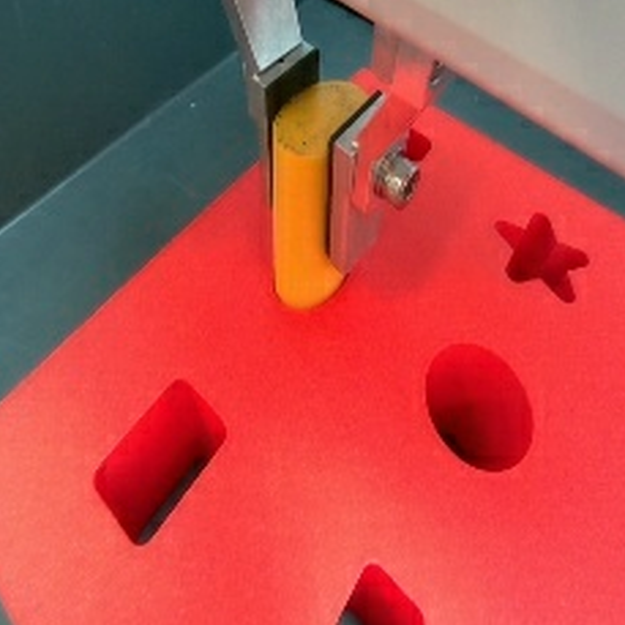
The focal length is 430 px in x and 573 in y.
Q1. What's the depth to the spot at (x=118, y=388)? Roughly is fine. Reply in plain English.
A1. 13 cm or so.

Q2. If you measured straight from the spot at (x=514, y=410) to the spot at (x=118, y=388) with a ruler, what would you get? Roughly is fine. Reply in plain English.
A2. Somewhere around 13 cm.

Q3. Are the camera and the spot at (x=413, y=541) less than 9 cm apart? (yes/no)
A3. no

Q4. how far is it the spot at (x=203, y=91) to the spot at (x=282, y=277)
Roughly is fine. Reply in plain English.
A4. I'd say 19 cm.

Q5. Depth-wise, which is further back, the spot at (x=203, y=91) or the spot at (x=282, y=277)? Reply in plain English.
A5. The spot at (x=203, y=91) is farther.

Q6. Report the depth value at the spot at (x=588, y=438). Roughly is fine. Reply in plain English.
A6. That's 14 cm.

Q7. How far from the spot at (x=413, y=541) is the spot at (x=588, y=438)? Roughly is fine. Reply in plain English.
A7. Looks like 7 cm.

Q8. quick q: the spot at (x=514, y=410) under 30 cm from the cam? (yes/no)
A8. yes

